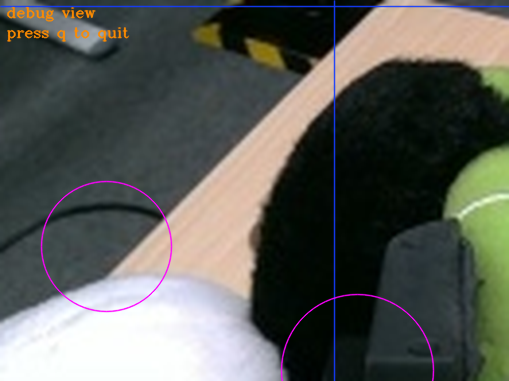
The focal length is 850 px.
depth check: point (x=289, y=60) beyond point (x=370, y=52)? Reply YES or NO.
YES

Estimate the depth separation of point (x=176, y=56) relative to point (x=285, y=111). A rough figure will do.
Compared with point (x=285, y=111), point (x=176, y=56) is farther from the lens by 1.3 m.

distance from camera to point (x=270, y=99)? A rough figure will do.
Point (x=270, y=99) sits 1.7 m from the camera.

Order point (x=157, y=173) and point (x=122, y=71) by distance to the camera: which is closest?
In this photo, of point (x=157, y=173) and point (x=122, y=71), the one closer to the camera is point (x=157, y=173).

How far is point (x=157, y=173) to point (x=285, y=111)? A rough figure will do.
The straight-line distance between point (x=157, y=173) and point (x=285, y=111) is 1.0 m.

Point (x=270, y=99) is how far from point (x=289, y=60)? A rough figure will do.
Point (x=289, y=60) and point (x=270, y=99) are 0.1 m apart.

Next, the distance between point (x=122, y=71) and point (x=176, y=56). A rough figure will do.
The vector from point (x=122, y=71) to point (x=176, y=56) has a length of 0.1 m.

